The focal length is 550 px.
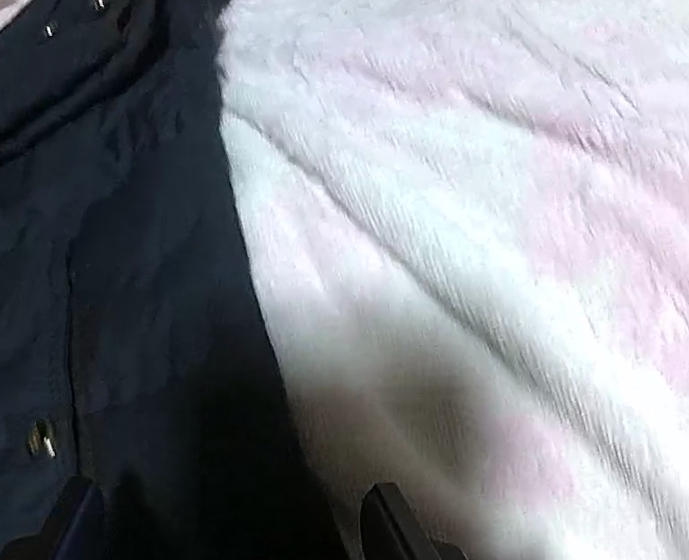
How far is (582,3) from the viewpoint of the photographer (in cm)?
19.9

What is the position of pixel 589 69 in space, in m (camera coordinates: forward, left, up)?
(0.178, -0.092, 0.077)

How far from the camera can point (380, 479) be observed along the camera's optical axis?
0.426 feet

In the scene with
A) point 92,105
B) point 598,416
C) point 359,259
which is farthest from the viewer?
point 92,105

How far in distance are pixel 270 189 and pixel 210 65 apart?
2.93 inches

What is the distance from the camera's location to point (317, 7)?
27.9 centimetres

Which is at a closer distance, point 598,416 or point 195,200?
point 598,416

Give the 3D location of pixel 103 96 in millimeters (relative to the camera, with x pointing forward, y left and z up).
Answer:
(249, 116, 96)

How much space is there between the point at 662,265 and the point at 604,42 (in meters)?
0.099

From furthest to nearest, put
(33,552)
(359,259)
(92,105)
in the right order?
(92,105), (359,259), (33,552)

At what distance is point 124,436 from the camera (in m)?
0.139

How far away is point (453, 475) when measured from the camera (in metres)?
0.128

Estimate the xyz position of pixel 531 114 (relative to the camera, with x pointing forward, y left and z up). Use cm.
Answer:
(17.3, -6.4, 5.5)

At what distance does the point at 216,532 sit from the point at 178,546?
1.2 cm

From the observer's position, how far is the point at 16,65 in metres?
0.281

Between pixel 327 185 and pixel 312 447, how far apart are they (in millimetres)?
85

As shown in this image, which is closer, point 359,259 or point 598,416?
point 598,416

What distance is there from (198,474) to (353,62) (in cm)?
16.6

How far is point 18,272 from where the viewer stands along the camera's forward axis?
19.7 cm

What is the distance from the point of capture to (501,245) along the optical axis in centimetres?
15.1

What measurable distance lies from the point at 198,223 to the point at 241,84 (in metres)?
0.087

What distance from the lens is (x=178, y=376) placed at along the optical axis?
0.469ft

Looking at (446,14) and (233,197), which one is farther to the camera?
(446,14)
